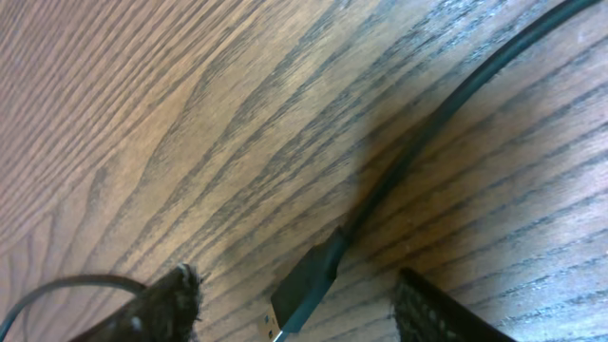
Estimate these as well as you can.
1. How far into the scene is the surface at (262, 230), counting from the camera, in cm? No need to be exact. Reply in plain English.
Depth: 11 cm.
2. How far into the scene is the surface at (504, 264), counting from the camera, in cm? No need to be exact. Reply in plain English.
Depth: 9 cm.
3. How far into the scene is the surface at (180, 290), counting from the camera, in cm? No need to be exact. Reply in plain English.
Depth: 9 cm.
